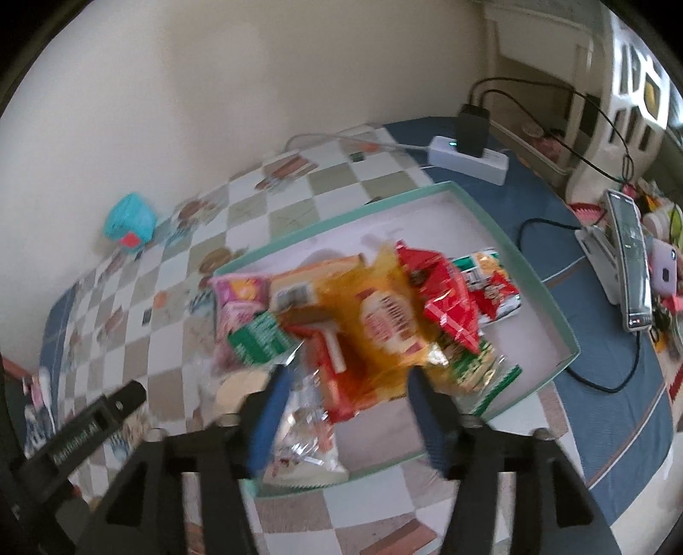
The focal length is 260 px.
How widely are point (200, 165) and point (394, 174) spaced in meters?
0.34

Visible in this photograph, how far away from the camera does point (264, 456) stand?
7.2cm

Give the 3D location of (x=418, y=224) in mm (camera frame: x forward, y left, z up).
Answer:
(279, -81, 85)

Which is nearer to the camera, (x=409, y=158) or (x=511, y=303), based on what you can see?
(x=511, y=303)

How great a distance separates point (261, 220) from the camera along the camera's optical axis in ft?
1.09

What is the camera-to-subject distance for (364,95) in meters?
0.36

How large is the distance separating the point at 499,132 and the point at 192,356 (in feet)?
2.07

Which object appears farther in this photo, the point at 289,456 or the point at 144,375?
the point at 144,375

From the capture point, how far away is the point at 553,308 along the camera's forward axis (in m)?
0.18

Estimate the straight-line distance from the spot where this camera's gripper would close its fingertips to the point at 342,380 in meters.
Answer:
0.05

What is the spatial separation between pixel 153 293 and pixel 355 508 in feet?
1.23

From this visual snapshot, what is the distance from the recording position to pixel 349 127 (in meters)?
0.41

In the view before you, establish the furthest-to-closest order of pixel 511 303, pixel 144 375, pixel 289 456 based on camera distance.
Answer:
pixel 144 375 > pixel 511 303 > pixel 289 456

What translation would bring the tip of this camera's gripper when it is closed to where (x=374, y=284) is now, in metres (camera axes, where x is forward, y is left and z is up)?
(0.044, -0.017, 0.047)

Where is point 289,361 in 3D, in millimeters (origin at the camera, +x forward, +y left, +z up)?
(153, 34, -37)

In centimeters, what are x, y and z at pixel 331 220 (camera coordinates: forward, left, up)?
(27.0, 1.6, 8.5)

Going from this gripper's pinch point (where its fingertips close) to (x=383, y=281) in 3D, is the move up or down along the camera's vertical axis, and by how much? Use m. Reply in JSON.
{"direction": "up", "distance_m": 0.050}

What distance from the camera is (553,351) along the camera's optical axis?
18.4 cm

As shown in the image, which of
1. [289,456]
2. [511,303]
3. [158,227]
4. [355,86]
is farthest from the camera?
[158,227]

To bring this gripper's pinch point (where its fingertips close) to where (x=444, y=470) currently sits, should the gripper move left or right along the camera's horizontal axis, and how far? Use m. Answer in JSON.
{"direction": "right", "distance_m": 0.028}

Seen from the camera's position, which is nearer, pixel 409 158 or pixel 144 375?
pixel 144 375

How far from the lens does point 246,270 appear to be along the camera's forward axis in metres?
0.28

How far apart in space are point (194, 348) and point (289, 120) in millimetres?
389

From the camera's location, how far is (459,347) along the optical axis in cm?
18.8

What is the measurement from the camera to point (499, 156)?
0.946ft

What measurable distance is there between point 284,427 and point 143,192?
1.665 feet

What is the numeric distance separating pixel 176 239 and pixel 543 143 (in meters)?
0.75
